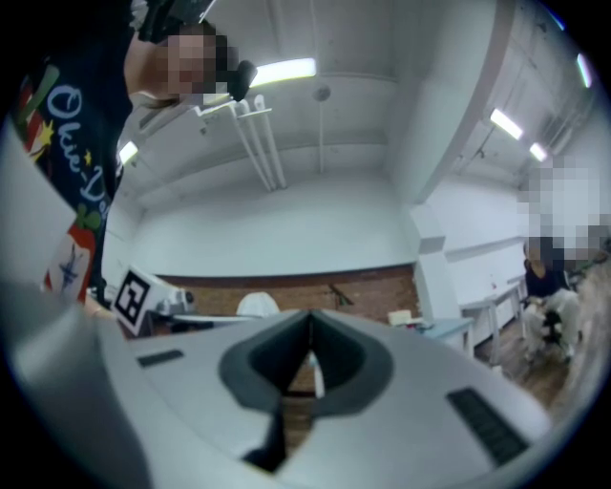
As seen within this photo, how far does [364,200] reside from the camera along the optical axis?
6.237 ft

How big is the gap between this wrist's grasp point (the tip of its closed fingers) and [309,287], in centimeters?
157.1

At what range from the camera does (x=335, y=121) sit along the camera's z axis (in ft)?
5.555

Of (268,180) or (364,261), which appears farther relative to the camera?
(268,180)

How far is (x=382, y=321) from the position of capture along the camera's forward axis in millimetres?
1349

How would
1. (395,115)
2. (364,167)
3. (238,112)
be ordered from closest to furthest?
(238,112), (395,115), (364,167)

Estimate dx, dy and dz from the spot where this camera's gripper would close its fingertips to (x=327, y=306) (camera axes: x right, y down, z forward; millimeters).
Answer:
(195, 693, 1380)

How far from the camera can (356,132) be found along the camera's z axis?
6.008 feet

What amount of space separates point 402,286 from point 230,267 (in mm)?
2095

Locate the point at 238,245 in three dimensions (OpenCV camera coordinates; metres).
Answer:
(-0.944, 0.097, 1.743)

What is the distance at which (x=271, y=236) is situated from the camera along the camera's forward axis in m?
1.763

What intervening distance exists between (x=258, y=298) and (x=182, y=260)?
1821 mm

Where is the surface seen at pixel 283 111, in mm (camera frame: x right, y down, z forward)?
(-365, -1671, 1500)

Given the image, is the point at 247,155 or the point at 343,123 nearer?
the point at 343,123

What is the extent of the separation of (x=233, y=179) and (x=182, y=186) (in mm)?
1132

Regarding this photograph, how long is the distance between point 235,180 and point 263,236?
1.329 m

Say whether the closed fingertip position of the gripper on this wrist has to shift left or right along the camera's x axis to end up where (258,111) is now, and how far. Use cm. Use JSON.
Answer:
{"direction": "left", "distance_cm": 51.4}

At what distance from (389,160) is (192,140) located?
3.066m

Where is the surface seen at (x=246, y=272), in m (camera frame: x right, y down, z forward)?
(-0.757, 0.404, 1.586)

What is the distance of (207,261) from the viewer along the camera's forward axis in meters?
1.689

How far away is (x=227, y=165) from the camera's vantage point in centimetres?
197.0

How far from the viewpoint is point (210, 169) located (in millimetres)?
1965

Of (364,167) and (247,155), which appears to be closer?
(247,155)

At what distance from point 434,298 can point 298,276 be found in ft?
5.165

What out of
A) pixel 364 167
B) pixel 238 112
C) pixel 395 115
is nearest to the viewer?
pixel 238 112

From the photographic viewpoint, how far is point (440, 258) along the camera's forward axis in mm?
1374

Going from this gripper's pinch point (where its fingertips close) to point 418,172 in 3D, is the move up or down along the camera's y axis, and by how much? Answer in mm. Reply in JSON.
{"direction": "up", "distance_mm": 827}
